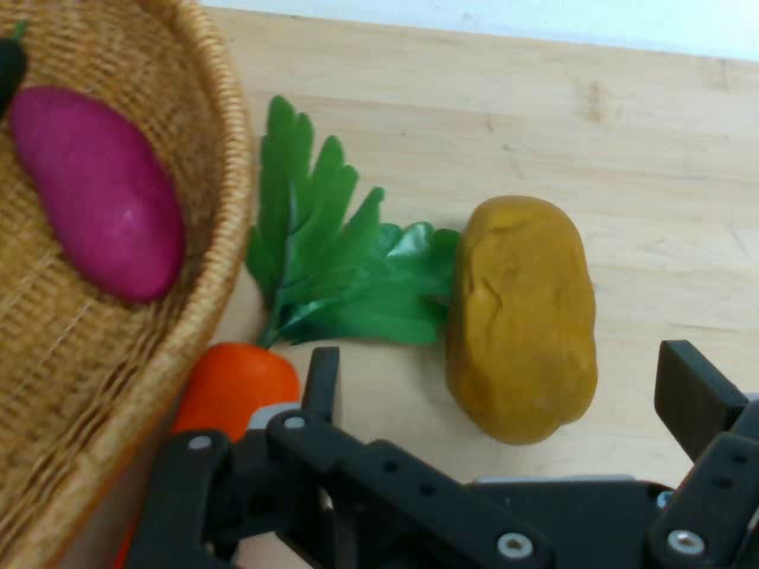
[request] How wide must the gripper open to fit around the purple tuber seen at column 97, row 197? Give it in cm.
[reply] 4.4 cm.
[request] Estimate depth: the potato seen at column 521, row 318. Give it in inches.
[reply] 9.6 in.
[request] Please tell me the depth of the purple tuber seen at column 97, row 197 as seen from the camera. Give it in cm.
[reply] 25.2 cm.
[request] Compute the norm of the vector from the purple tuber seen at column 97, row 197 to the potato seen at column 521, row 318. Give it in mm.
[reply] 152 mm.
